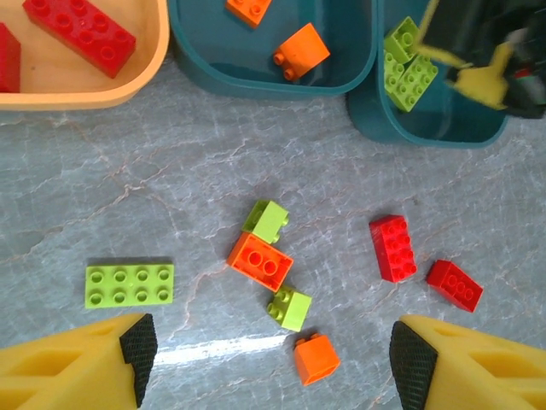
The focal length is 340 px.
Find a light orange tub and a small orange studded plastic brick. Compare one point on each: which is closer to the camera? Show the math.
Light orange tub: at (60, 80), depth ≈ 24.3 cm
Small orange studded plastic brick: at (304, 50), depth ≈ 28.7 cm
Comparison: 24.3 < 28.7
Answer: light orange tub
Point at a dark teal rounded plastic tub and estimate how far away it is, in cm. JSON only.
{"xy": [224, 55], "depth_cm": 28.9}
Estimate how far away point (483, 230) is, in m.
0.42
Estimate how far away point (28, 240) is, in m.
0.24
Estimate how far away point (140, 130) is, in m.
0.27
